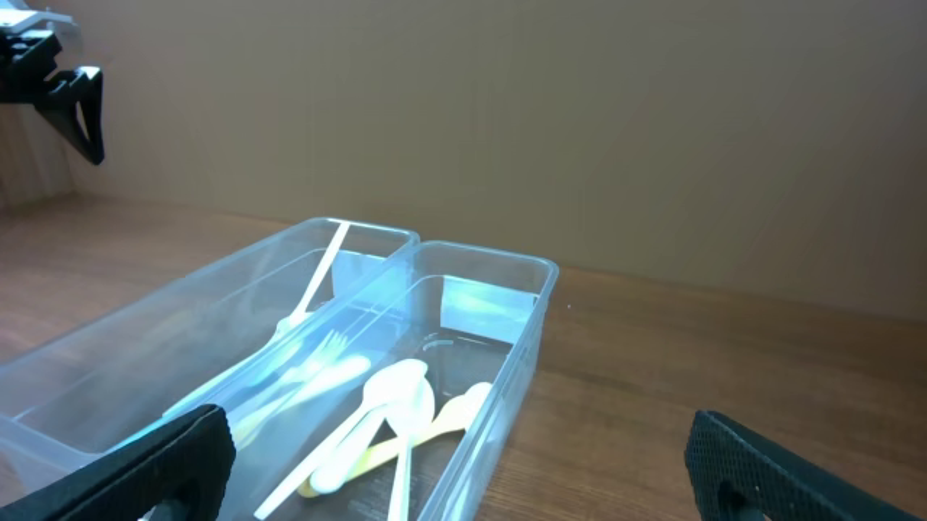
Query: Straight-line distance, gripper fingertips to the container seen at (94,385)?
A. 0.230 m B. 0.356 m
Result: B
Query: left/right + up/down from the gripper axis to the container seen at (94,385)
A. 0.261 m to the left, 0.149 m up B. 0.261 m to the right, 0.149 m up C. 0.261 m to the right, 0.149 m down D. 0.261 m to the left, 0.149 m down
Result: D
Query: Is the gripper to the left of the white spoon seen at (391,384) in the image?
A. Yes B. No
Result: B
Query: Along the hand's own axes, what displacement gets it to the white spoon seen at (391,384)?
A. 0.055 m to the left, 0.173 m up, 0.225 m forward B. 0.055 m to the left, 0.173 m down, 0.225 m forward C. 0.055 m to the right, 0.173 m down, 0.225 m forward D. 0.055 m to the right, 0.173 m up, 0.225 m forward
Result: B
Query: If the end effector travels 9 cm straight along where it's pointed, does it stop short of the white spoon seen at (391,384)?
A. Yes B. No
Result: A
